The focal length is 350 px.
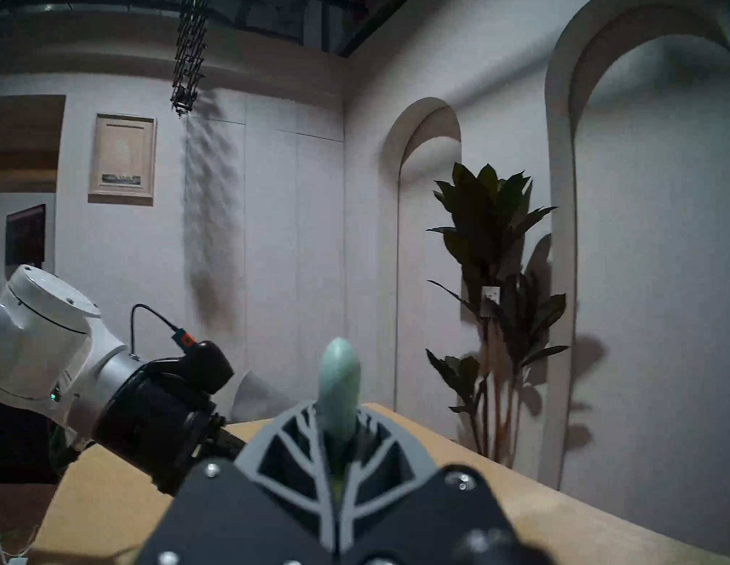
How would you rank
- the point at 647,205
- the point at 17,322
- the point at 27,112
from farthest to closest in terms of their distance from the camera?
1. the point at 27,112
2. the point at 647,205
3. the point at 17,322

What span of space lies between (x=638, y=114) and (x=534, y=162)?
0.459 meters

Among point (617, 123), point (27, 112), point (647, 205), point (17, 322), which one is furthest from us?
point (27, 112)

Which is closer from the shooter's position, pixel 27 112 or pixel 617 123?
pixel 617 123

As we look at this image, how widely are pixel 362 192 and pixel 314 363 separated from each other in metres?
1.337

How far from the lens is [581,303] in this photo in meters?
1.478

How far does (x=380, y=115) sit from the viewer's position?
8.164ft

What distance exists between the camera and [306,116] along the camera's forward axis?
267.2 centimetres

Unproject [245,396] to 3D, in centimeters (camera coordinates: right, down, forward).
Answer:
(-79.6, 76.5, 224.8)

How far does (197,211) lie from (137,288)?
0.635 meters

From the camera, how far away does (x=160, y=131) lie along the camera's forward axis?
2.124m

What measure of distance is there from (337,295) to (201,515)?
8.821 feet

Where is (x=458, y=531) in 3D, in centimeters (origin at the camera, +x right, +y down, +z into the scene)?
(1.8, 4.6, 6.0)

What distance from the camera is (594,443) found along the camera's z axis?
136.2 centimetres

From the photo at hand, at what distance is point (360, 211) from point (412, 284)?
0.690m

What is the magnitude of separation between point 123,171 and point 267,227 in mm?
990

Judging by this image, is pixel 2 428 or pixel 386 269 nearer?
pixel 2 428

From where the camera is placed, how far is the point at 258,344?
7.861 ft

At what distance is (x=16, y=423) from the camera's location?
1409 mm

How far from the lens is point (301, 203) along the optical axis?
262.3 centimetres

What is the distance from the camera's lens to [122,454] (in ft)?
0.732

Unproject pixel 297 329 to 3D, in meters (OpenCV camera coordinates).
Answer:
(-0.492, 0.350, 2.556)

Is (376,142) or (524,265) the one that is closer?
(524,265)
